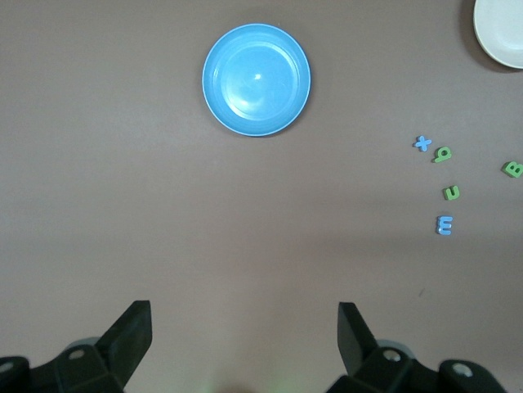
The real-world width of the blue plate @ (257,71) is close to 20.0 centimetres.
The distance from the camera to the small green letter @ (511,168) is 60.8 centimetres.
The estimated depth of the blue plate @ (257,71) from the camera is 59.5 centimetres.
